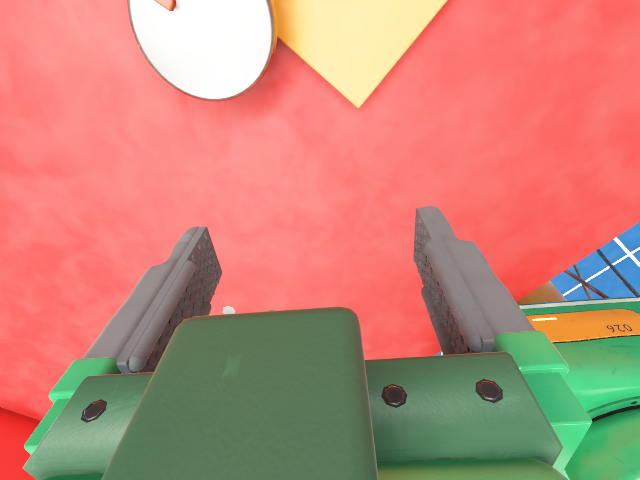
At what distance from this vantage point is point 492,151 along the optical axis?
34.4 centimetres

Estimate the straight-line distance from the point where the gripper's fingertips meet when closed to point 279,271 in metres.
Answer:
0.283

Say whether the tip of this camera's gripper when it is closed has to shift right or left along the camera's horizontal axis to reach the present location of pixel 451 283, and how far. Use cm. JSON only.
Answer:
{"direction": "right", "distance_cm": 4.4}

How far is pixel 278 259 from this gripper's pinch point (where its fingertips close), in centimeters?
27.1

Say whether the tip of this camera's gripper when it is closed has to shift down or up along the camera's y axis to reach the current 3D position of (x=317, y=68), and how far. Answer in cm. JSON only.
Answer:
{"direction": "up", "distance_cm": 15.4}

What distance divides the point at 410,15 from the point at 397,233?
0.218 metres

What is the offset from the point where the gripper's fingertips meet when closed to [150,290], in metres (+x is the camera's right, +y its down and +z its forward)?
(-0.055, 0.017, -0.042)

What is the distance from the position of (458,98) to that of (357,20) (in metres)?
0.118

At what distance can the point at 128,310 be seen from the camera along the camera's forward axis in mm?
108

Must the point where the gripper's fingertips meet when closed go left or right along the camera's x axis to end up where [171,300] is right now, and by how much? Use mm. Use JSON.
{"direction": "left", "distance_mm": 47}

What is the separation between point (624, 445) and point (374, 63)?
1.546 feet

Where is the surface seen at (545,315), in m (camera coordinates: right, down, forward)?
(0.301, 0.101, 0.445)

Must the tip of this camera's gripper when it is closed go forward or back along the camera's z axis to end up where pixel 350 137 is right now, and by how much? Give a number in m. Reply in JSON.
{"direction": "forward", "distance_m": 0.180}

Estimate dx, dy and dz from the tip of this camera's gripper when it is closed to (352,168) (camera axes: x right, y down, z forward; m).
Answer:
(0.038, -0.077, 0.198)

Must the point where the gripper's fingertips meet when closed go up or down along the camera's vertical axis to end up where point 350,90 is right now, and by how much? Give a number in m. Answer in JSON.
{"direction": "up", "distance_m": 0.139}

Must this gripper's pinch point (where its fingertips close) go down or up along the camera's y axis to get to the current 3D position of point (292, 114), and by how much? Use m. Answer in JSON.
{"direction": "up", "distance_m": 0.124}

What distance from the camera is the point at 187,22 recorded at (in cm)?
24.9

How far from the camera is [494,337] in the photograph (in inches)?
3.34

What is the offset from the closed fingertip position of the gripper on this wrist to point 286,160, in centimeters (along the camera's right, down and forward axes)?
(-3.2, -8.5, 19.4)

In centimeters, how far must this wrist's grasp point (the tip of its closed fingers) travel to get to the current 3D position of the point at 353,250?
26.0
